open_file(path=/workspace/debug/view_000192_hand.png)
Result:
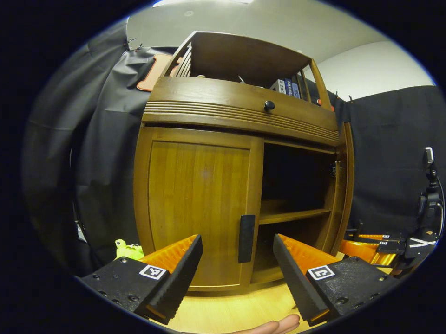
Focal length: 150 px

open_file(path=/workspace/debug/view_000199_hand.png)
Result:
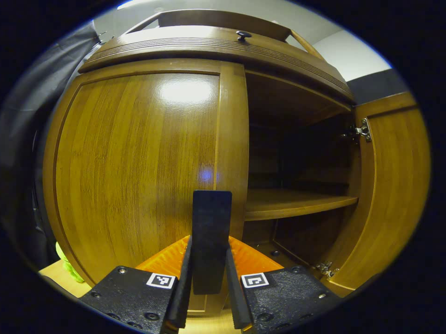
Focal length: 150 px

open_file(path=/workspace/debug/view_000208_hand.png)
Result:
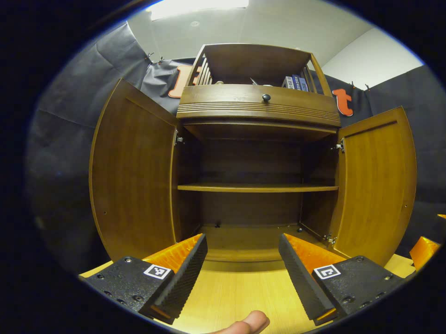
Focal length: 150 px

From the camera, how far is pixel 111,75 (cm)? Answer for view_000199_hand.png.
11.2

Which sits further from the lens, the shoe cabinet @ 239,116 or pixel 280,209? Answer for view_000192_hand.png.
pixel 280,209

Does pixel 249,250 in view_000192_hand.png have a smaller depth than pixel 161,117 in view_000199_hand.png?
no

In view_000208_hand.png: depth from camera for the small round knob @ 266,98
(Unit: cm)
38.2

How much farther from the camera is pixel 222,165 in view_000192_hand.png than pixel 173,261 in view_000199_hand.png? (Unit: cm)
21.2

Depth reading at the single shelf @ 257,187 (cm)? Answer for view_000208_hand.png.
40.4

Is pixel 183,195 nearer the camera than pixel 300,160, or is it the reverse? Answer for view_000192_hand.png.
pixel 183,195

